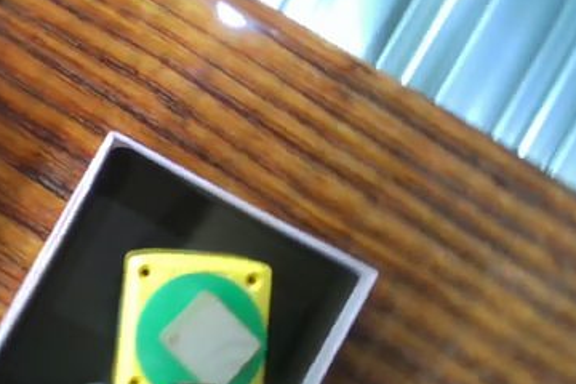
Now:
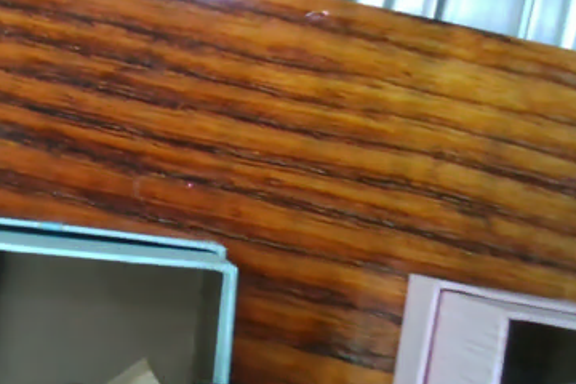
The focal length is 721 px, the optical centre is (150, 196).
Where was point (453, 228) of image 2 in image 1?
[158, 117]
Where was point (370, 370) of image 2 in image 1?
[61, 200]
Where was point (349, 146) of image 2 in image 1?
[102, 32]
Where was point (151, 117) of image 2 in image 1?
out of view
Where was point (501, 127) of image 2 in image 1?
[216, 55]
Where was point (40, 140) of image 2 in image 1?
out of view
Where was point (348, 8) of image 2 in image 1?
out of view
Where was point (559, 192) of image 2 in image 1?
[244, 117]
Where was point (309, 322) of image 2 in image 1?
[29, 151]
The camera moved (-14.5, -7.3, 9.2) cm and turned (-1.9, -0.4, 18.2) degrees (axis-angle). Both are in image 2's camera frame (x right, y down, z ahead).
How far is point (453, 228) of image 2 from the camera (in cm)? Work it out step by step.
Same point in image 1: (158, 117)
Lens distortion: small
Corrected for the turn = (158, 117) rotated by (1.9, 0.4, -18.2) degrees = (134, 94)
Disparity in x = 134 - 453 = -319 px
Pixels from centre = 134 - 150 = -16 px
Depth = (focal length * move right - pixels from centre * move ahead) / disparity = (721 * (-14.5) - (-16) * 9.2) / (-319) = (-10454.5 - (-147.2)) / (-319) = -10307.3 / (-319) = 32.3 cm
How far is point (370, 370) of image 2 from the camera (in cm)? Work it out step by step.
Same point in image 1: (61, 200)
Lens distortion: small
Corrected for the turn = (61, 200) rotated by (1.9, 0.4, -18.2) degrees = (68, 203)
Disparity in x = 68 - 370 = -302 px
Pixels from centre = 68 - 150 = -82 px
Depth = (focal length * move right - pixels from centre * move ahead) / disparity = (721 * (-14.5) - (-82) * 9.2) / (-302) = (-10454.5 - (-754.4)) / (-302) = -9700.1 / (-302) = 32.1 cm
